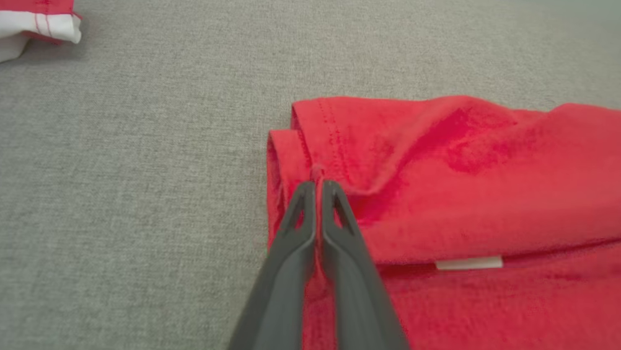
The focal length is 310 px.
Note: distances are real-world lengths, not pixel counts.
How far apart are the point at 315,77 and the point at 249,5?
0.09m

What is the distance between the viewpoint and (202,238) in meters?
0.12

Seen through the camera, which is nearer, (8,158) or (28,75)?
(8,158)

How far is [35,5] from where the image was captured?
14.9cm

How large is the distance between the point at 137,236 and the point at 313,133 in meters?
0.09

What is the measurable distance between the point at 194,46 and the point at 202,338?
0.16 m

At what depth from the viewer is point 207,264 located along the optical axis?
0.11 m

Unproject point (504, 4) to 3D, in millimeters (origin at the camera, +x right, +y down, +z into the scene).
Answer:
(184, -162, 281)

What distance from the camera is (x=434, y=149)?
15.0 centimetres

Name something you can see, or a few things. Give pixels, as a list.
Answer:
- small white label (468, 262)
- jersey (502, 208)

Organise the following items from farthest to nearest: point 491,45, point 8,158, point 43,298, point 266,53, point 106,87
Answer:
1. point 491,45
2. point 266,53
3. point 106,87
4. point 8,158
5. point 43,298

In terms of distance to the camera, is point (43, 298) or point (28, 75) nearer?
point (43, 298)

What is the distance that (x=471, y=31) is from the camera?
235 millimetres

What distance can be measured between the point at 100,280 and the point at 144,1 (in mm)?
199

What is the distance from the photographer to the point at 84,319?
0.322 ft

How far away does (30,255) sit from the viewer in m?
0.11

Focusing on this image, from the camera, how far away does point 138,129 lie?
14.1 cm

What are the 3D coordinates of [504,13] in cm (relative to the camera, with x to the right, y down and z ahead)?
(17.5, -14.6, 26.8)
